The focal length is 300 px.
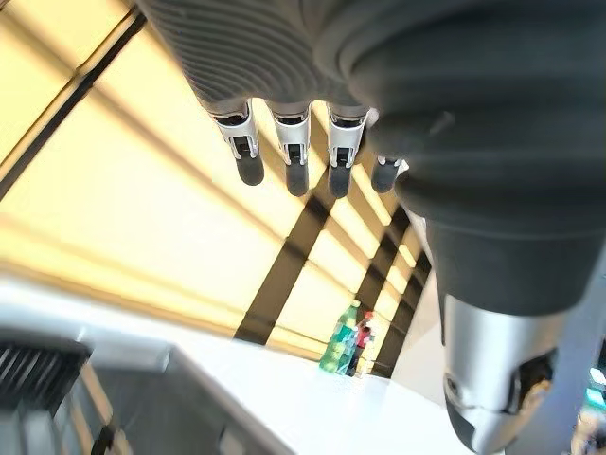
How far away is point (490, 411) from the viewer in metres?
0.080

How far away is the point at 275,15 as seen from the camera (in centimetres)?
6.4

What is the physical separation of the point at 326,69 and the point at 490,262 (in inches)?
2.27

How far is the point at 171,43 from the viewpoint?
78mm

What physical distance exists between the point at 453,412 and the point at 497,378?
0.068ft

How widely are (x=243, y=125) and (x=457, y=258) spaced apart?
0.365ft

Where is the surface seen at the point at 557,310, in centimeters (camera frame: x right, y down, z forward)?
(5.2, 1.4, 6.3)

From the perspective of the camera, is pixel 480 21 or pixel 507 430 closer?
pixel 480 21

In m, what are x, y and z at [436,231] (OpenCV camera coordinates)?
(0.030, -0.003, 0.070)

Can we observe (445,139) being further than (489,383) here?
No

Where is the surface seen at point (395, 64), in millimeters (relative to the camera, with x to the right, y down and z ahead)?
(15, -32, 54)

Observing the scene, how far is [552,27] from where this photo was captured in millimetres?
42

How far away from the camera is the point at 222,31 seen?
71 millimetres

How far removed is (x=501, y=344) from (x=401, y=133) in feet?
0.178

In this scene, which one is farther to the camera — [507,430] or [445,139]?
[507,430]

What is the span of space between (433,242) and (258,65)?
0.065 meters

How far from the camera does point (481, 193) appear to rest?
2.26 inches

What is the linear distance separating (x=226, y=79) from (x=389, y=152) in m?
0.055

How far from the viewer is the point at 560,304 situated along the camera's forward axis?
2.45 inches

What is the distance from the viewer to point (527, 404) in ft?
0.248

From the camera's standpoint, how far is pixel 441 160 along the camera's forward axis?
0.058 m
